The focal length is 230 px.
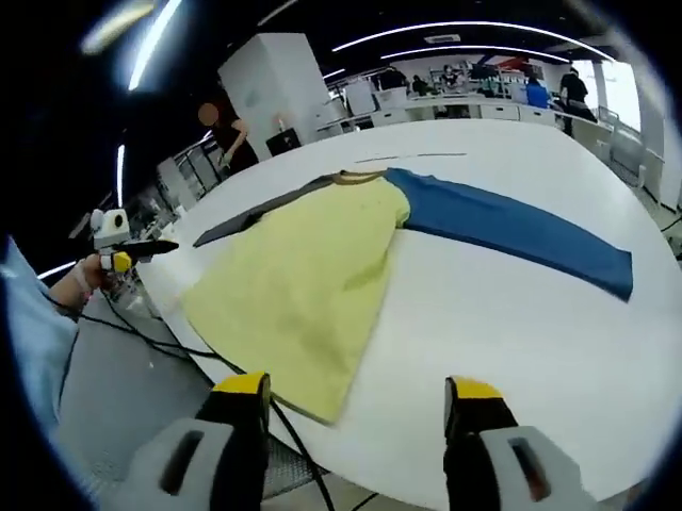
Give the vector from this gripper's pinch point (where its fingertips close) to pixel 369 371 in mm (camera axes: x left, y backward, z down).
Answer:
(-1, -25, 18)

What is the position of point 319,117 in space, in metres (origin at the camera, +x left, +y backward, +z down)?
(0.397, -2.181, -1.809)

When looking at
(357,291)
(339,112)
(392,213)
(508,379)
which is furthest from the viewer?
(339,112)

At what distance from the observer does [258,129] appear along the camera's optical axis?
2348mm

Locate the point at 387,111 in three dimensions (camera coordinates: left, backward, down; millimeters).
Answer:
(-347, -1829, -1610)

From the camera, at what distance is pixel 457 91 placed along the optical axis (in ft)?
10.736

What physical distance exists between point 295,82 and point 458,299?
120.48 inches

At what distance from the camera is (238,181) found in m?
1.103

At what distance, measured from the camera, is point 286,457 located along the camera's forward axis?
114 millimetres

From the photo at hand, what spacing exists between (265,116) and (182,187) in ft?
11.717

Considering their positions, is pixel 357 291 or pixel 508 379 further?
pixel 357 291

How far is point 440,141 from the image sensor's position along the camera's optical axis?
0.520 metres

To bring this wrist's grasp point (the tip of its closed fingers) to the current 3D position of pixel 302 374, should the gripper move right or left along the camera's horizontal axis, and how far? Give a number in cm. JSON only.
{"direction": "left", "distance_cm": 5.2}

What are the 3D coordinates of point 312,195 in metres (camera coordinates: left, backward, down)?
(0.083, -0.442, -0.157)

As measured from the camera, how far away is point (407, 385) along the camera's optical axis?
13.6 centimetres

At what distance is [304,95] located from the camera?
2.127 meters

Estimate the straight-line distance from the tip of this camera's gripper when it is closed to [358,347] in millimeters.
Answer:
41

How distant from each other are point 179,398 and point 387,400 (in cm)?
23.3

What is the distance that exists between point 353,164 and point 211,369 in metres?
0.540

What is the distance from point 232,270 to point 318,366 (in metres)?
0.242

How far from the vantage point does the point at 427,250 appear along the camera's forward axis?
0.743 ft

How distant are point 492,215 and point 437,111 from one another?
180.99 inches

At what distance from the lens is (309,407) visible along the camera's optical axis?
14.3 centimetres

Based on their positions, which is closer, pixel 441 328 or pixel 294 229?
pixel 441 328

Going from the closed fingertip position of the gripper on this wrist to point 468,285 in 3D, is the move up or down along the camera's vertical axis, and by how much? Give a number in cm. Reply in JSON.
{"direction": "up", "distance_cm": 4.2}

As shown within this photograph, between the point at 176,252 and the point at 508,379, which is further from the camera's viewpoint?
the point at 176,252

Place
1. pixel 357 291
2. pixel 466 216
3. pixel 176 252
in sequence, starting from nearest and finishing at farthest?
pixel 357 291 < pixel 466 216 < pixel 176 252
